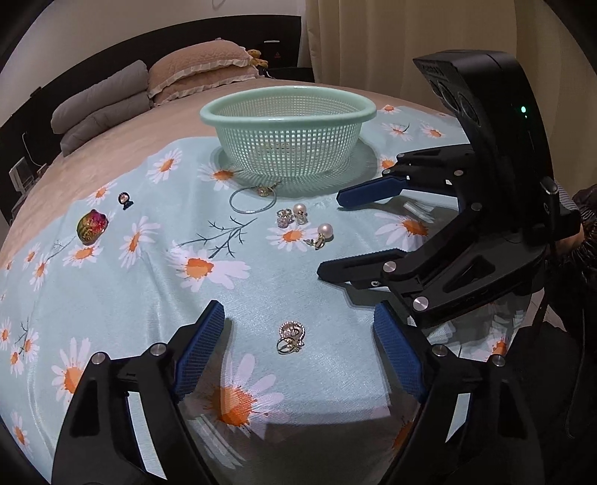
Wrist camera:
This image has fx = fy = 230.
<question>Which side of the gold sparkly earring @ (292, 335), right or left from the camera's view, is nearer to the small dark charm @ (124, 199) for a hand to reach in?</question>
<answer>Left</answer>
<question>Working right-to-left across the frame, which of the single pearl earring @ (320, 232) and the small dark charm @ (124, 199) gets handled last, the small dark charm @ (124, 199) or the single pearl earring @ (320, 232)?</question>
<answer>The small dark charm</answer>
